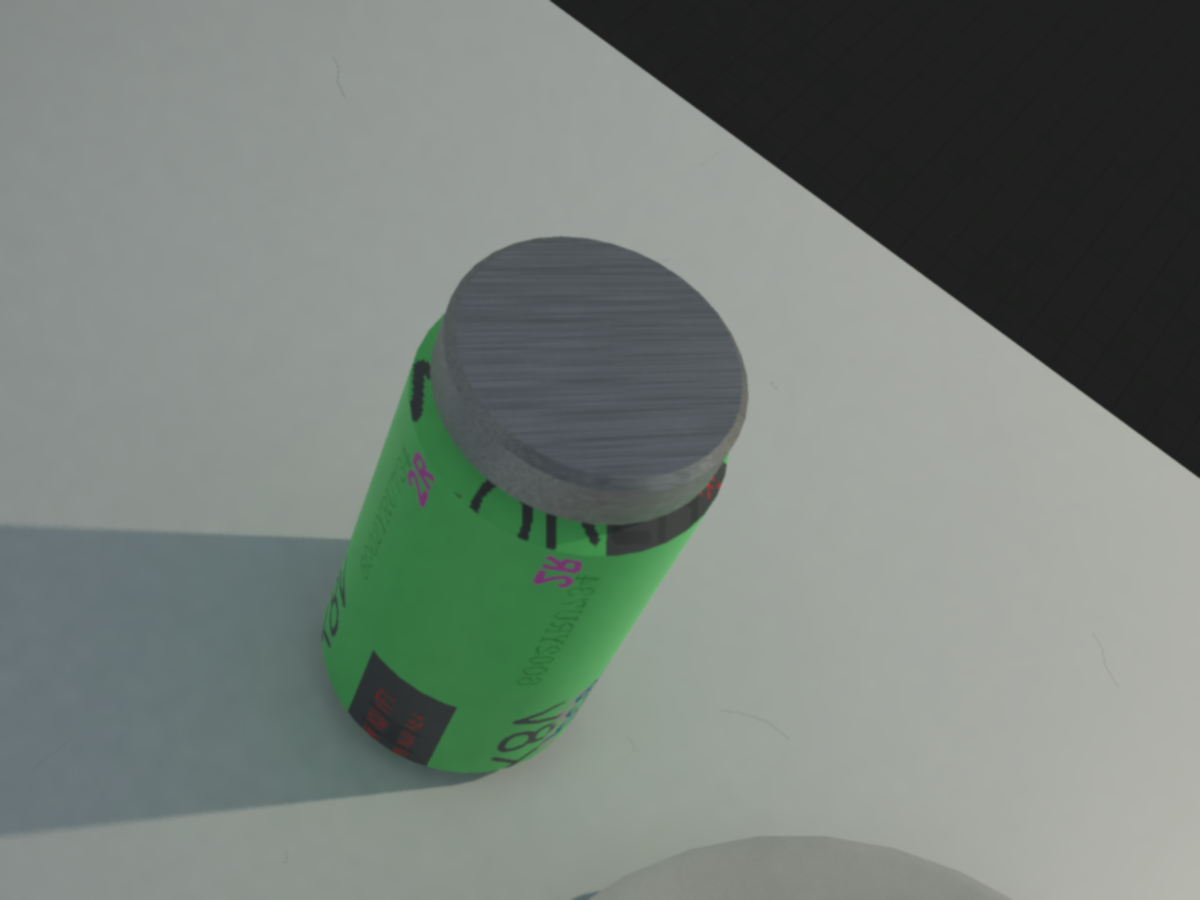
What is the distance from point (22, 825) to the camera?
0.37 meters

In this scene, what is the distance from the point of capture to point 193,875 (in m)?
0.38

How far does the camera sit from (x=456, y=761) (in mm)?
396

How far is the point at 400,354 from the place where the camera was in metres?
0.47

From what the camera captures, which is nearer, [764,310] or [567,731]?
[567,731]

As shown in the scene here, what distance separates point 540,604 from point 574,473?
4.0cm

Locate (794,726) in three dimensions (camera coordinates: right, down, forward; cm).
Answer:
(5.0, 7.1, 44.2)

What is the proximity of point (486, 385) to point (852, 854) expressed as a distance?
16.2 centimetres

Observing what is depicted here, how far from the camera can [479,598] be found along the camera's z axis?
34.0cm

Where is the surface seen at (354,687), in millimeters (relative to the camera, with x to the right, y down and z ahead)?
(-56, 54, 392)

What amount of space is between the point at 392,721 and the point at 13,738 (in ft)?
0.27

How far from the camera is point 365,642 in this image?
0.38m

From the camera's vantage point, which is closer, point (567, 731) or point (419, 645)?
point (419, 645)

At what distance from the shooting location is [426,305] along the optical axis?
48.5cm

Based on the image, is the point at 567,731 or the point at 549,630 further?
the point at 567,731

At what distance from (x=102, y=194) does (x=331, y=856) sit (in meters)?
0.20

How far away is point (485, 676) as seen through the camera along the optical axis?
36.2 centimetres

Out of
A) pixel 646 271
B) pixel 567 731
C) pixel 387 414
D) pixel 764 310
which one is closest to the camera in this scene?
pixel 646 271

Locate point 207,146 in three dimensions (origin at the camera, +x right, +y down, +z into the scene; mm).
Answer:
(-113, -87, 494)

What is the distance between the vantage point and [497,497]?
32.1 cm

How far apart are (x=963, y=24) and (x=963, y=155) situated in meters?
0.22

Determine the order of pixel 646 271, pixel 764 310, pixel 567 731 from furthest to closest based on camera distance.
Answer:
pixel 764 310 → pixel 567 731 → pixel 646 271

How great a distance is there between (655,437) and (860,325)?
228mm
